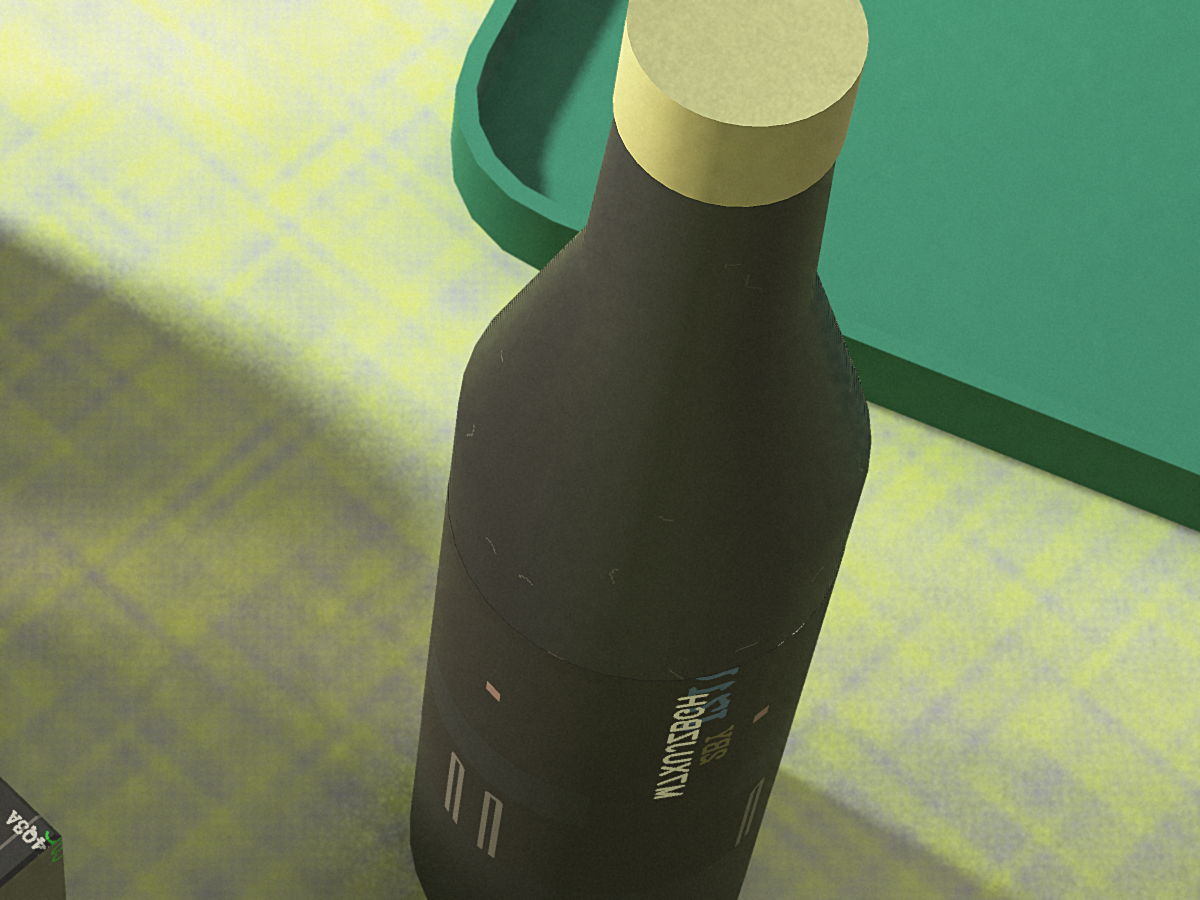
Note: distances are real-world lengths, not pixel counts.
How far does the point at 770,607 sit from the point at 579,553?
0.031 m

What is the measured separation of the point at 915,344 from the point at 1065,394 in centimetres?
3.0

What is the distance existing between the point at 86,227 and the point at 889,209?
0.509ft

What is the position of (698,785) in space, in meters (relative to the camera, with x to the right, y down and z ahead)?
(0.015, 0.052, 0.577)

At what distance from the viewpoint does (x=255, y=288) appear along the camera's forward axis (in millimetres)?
708

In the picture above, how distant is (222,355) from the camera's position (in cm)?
69.9

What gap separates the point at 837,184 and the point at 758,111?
0.279 m

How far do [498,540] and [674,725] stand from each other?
46mm

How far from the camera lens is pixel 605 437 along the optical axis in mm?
507

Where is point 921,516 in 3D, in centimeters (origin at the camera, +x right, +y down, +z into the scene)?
(6.0, 1.2, 69.5)

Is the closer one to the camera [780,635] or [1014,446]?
[780,635]

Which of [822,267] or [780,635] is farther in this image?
[822,267]

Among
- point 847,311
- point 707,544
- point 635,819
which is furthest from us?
point 847,311

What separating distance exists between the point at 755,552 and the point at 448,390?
18.9cm

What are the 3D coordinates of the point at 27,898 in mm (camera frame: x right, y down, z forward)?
(-90, 70, 584)

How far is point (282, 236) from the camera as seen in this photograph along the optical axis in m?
0.714

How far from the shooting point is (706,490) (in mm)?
510

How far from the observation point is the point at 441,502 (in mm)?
687

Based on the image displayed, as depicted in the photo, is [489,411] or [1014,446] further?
[1014,446]

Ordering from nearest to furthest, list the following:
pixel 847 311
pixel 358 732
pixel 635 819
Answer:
pixel 635 819
pixel 358 732
pixel 847 311

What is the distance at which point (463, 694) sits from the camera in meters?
0.576

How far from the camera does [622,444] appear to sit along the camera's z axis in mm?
506

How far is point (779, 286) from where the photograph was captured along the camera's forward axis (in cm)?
48.5
